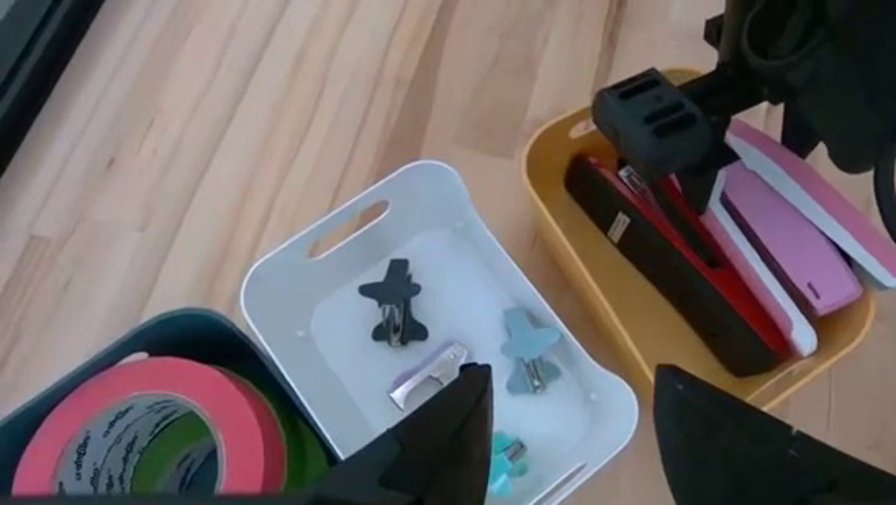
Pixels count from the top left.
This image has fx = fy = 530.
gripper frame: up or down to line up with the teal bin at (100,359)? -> down
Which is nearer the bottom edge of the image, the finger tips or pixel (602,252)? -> the finger tips
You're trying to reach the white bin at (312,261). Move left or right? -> left
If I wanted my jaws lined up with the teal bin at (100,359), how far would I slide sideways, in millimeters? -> left: 228
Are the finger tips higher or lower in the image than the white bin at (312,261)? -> lower
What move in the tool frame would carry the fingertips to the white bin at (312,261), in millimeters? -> left: 139, then down: 30, then forward: 204
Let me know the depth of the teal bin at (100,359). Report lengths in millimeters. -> 267
